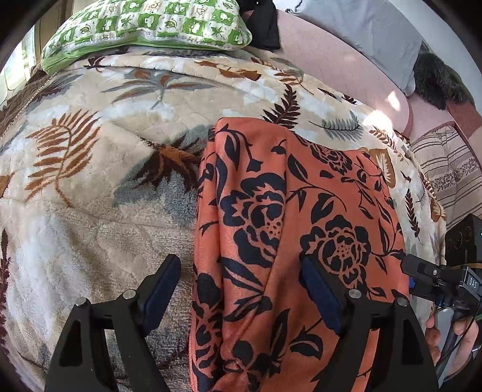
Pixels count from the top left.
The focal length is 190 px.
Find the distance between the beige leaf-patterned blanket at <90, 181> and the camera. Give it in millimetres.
~120 millimeters

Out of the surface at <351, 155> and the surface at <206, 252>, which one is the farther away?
the surface at <351, 155>

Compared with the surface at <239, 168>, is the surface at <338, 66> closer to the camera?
no

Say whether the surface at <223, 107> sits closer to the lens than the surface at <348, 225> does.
no

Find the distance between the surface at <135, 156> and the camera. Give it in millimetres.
~146 millimeters

